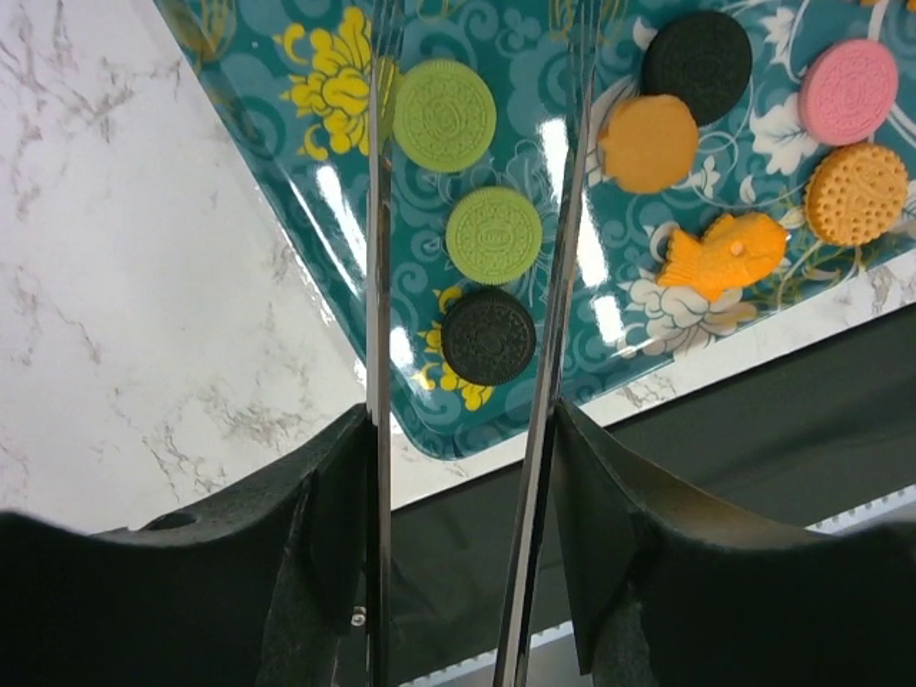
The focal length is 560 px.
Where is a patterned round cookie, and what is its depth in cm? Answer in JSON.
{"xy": [444, 106], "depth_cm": 23.6}
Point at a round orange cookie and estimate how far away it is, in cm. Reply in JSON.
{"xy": [856, 189], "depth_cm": 26.2}
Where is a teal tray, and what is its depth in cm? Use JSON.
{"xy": [281, 65], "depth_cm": 23.1}
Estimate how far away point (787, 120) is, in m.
0.259
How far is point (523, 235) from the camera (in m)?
0.256
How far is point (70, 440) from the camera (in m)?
0.279
